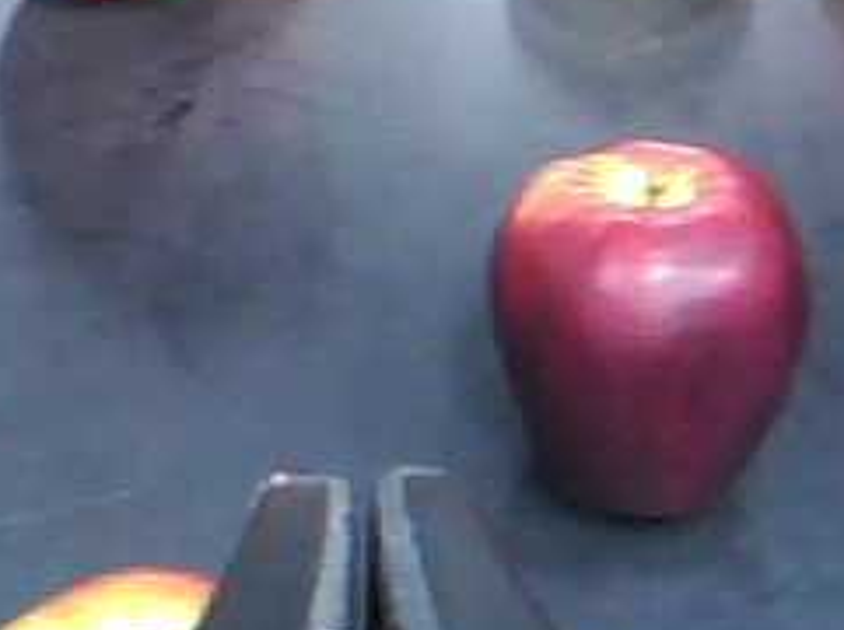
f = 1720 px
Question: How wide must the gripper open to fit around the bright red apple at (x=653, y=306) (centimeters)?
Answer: Approximately 7.0 cm.

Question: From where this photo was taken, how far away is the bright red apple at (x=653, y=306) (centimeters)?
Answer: Approximately 37.7 cm.

